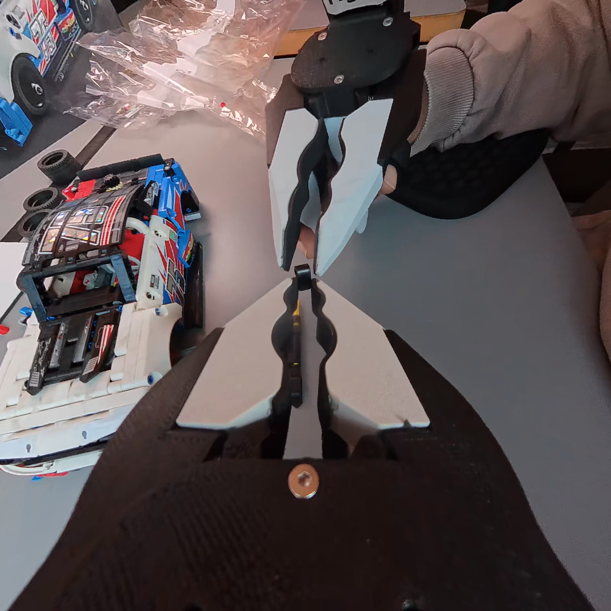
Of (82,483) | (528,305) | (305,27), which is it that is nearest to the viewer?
(82,483)

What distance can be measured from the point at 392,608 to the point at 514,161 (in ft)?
1.11

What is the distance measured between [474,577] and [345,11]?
0.25 metres

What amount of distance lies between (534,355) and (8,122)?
2.223 feet

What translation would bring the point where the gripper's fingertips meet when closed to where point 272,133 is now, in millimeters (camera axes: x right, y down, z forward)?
(-21, -94, 9)

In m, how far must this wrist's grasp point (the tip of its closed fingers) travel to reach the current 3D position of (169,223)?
0.16

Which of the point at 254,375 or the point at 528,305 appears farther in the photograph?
the point at 528,305

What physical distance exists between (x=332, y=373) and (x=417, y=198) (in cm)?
23.4

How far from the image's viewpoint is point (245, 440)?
0.06 meters

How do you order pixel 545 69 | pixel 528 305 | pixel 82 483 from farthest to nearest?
1. pixel 545 69
2. pixel 528 305
3. pixel 82 483

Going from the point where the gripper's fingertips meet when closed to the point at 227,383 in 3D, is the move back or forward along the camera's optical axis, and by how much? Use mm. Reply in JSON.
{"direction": "back", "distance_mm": 78}

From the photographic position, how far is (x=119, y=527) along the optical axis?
4.4 cm

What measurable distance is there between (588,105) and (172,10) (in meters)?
0.60

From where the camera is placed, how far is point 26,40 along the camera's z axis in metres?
0.35

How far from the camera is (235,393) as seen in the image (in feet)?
0.23

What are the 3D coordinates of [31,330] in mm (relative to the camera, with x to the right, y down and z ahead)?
(-192, 17, 180)

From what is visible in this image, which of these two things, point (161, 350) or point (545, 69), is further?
point (545, 69)

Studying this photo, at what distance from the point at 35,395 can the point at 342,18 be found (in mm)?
298

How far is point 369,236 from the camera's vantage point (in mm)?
249

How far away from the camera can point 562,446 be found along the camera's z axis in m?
0.15

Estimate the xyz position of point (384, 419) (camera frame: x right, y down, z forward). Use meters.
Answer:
(0.020, 0.029, 0.065)

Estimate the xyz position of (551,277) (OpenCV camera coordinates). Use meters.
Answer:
(0.198, -0.023, 0.206)

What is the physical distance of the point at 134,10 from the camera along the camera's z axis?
2.077 ft

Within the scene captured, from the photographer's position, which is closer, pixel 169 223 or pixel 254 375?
pixel 254 375

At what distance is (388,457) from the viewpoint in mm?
60

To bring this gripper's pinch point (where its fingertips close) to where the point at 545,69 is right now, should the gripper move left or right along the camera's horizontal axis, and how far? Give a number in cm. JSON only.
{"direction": "right", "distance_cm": 21.3}

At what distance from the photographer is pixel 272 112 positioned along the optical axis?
0.17 meters
